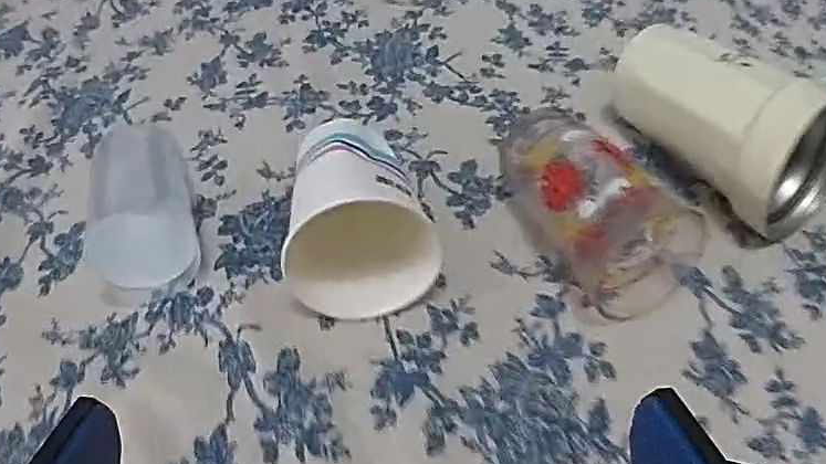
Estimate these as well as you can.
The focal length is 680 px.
At its longest, the translucent plastic cup near x=142, y=238 measures roughly 8.8 cm.
The true width of the white paper cup near x=363, y=248 is 6.5 cm.
The vector from the translucent plastic cup near x=142, y=238 to the white paper cup near x=363, y=248 has a length of 11.1 cm.
